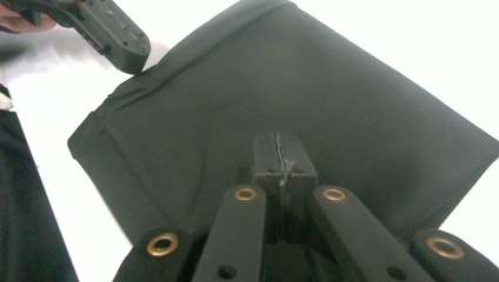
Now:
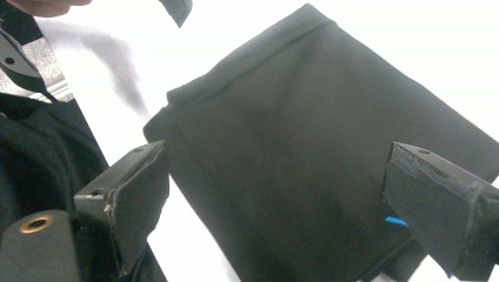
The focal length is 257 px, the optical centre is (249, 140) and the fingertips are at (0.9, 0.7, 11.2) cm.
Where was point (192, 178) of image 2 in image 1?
[119, 186]
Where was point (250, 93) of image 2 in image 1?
[191, 87]
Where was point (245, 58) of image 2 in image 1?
[189, 48]
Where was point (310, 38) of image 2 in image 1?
[264, 21]
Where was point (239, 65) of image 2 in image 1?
[183, 56]
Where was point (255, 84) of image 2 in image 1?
[198, 76]
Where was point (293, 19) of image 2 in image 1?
[247, 2]
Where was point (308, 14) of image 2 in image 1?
out of view
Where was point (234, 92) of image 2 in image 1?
[176, 86]
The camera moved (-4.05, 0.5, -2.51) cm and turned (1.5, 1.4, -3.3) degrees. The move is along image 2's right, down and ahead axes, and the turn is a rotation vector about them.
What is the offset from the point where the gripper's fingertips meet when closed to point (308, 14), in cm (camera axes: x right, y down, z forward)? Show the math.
Same point in image 1: out of view, so can't triangulate
Estimated depth ≈ 24.8 cm
Right of the camera ≈ 5.8 cm
Down from the camera ≈ -12.3 cm
Offset = (right, down, depth) - fingertips = (5.8, -12.3, 24.8) - (0.9, 0.7, 11.2) = (4.9, -13.0, 13.6) cm
Would the fingertips close on that exact spot? no
